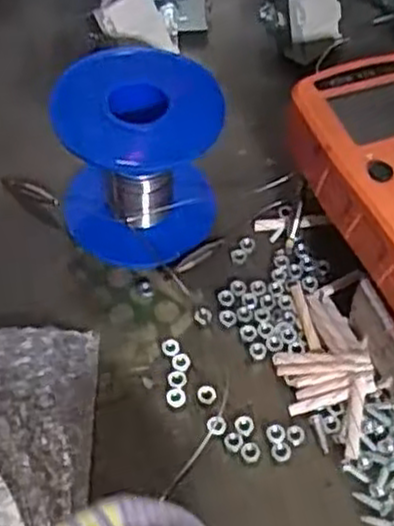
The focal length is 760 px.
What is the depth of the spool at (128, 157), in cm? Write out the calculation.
Endpoints: (137, 46), (137, 268)
True size ≈ 9.1 cm
Size in pixels = 268 - 46 = 222 px
Depth = focal length × true size / size in pixels = 760 × 9.1 / 222 = 31.2 cm
